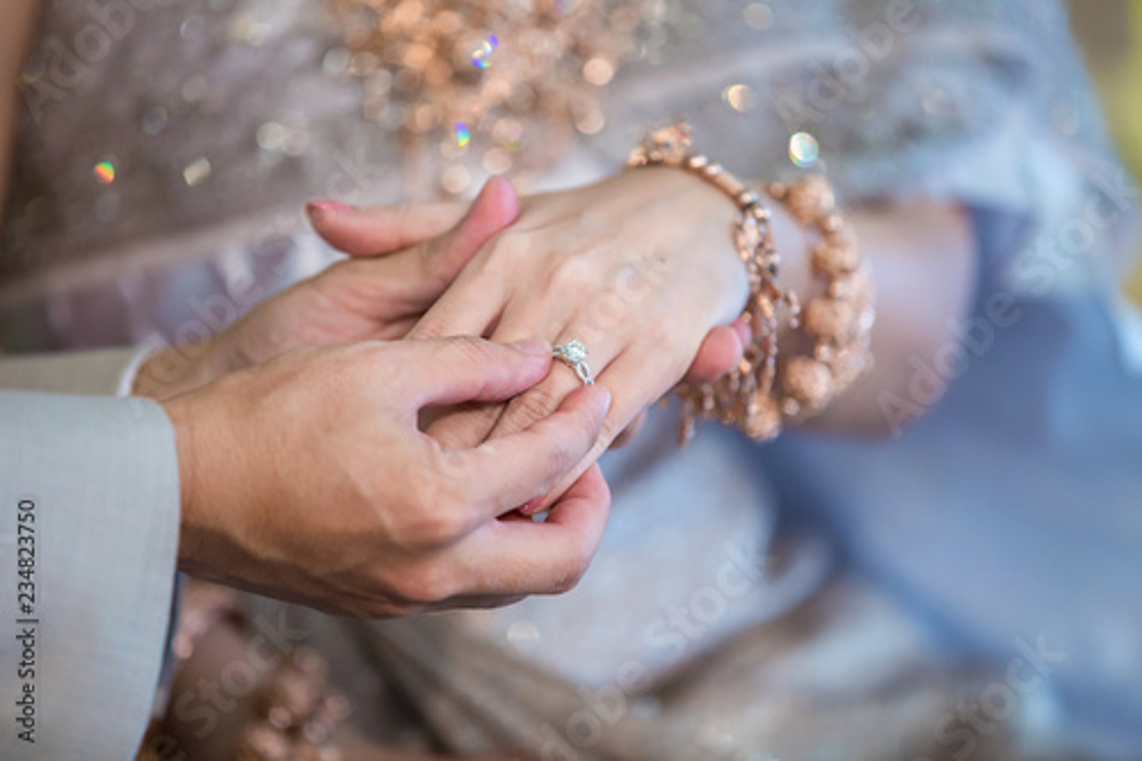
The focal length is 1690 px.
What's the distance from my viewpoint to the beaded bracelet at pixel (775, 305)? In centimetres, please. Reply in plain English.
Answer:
It's 36.7 centimetres away.
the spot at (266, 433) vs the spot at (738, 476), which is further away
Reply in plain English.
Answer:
The spot at (738, 476) is further away.
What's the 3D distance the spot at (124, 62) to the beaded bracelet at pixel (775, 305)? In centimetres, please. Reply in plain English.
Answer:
Just about 18.8 centimetres.
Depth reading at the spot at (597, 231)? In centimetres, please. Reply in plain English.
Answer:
Estimated at 34.9 centimetres.
